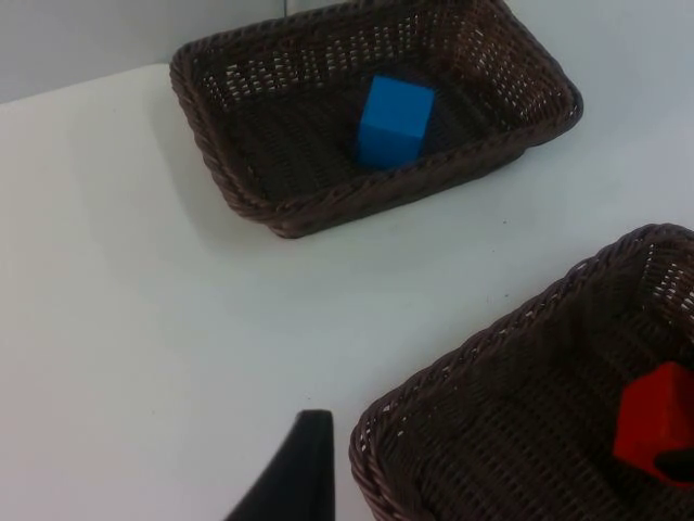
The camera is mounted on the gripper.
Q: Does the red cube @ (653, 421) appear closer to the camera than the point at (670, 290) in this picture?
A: Yep
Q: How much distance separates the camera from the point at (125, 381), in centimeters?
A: 45.5 centimeters
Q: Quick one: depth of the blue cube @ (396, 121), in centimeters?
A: 50.5 centimeters
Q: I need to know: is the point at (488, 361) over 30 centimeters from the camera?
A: Yep
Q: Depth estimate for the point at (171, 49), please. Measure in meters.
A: 0.617 meters
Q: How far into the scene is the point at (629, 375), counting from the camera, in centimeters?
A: 46.4 centimeters
